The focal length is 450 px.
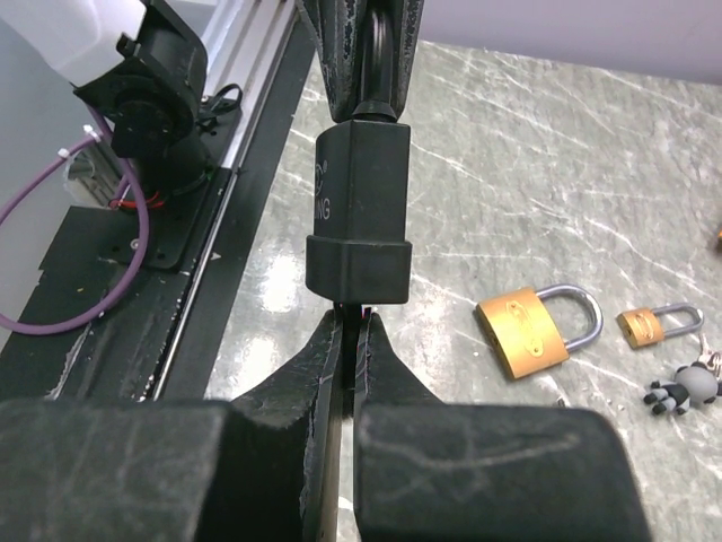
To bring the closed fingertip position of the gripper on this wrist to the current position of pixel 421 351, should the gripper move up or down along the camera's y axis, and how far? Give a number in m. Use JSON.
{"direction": "down", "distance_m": 0.049}

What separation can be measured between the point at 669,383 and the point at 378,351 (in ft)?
1.15

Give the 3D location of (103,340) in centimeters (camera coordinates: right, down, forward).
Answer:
(-20.9, 5.6, 34.6)

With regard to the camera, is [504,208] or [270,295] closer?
[270,295]

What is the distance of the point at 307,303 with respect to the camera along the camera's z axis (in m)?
0.37

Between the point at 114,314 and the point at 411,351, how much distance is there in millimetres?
242

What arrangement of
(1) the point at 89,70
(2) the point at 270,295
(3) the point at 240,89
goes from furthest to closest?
(3) the point at 240,89 > (2) the point at 270,295 > (1) the point at 89,70

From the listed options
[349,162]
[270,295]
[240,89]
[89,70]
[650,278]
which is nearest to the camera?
[349,162]

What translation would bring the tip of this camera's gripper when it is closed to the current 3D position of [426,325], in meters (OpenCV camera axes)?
(0.053, 0.029, 0.220)

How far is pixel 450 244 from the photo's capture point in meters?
0.41

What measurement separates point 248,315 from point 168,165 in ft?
0.47

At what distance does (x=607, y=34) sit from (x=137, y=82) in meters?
0.52

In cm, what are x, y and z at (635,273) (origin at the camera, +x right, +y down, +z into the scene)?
(24.3, 0.5, 40.2)

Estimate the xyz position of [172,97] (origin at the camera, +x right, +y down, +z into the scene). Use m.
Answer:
(-0.136, -0.118, 0.304)

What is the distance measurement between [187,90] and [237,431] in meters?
0.33

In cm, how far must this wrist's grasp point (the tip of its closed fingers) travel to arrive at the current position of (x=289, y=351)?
21.7

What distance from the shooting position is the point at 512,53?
56.1 cm

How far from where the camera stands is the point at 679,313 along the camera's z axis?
38.7cm

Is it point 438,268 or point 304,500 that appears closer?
point 304,500

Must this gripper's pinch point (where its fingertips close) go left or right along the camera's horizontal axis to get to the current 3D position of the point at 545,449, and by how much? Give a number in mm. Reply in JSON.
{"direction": "right", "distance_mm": 18}

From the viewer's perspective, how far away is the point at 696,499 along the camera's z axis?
31.9 cm

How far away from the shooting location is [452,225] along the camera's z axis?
0.41m

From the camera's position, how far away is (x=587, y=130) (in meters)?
0.48

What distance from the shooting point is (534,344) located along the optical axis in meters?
0.35

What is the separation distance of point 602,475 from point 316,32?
0.15 metres

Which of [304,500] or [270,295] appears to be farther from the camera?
[270,295]

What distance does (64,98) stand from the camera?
45.7cm
